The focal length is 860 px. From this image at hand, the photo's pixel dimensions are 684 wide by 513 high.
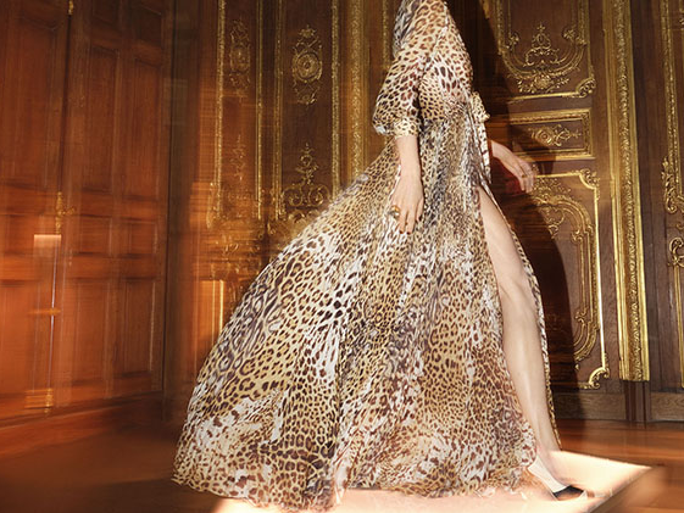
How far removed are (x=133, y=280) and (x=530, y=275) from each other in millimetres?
2842

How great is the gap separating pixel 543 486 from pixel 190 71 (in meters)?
3.56

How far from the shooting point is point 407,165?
7.33 ft

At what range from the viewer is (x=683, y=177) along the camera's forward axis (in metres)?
4.72

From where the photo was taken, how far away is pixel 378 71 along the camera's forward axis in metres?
5.51

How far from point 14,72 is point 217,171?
5.06 feet

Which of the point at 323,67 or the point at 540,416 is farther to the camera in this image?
the point at 323,67

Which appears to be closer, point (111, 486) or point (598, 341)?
point (111, 486)

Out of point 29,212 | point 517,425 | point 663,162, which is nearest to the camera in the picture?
point 517,425

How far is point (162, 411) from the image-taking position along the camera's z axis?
4916 mm

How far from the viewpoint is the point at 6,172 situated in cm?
387

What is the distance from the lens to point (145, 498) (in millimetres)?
2894

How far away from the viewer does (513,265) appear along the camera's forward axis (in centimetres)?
237

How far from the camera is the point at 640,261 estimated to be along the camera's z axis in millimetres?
4804

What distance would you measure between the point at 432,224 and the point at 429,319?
0.26m

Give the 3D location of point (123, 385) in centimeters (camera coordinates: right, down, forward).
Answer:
(-113, 66, 466)

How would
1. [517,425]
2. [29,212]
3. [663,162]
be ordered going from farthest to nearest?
[663,162], [29,212], [517,425]

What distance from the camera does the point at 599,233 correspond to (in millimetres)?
4895

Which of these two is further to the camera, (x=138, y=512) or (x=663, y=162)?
(x=663, y=162)

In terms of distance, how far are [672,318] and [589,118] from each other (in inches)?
48.7

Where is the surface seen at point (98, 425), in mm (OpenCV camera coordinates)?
(-1188, 820, 4430)

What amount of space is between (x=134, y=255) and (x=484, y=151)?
275 centimetres

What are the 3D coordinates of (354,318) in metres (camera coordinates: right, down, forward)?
(0.04, 0.16, 2.25)
